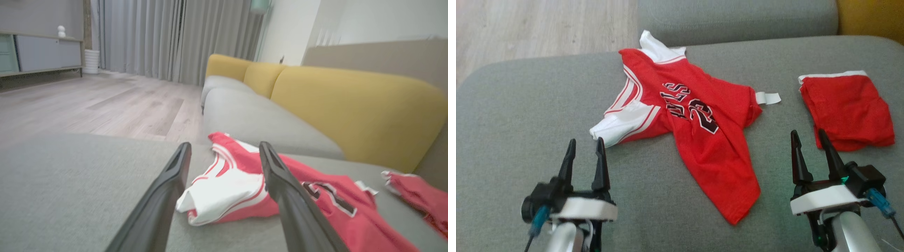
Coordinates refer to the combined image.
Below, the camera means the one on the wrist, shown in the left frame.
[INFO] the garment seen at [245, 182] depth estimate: 24.8 centimetres
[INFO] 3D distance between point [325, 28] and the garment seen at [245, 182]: 205.1 centimetres
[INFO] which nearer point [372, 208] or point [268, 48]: point [372, 208]
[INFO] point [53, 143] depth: 31.7 centimetres
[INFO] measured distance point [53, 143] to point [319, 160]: 62.4 centimetres
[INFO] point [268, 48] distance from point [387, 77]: 234.9 centimetres
